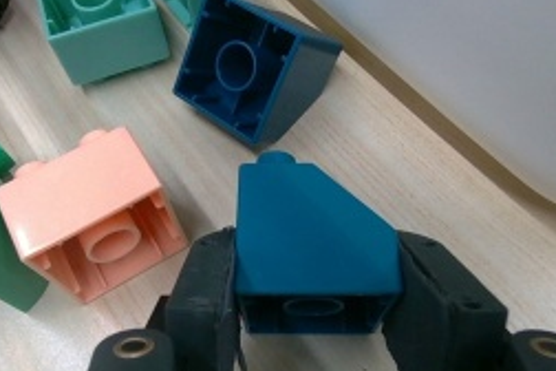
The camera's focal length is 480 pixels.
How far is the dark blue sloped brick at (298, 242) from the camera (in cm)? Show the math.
Physical size ~ 2.9 cm
Opposite edges: (237, 242), (398, 242)
Size in the image = 398 - 237 = 161 px
Distance = focal length * physical size / size in the image = 480 * 2.9 / 161 = 8.6 cm
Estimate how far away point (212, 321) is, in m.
0.067
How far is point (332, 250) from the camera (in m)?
0.085
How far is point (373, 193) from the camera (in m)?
0.133
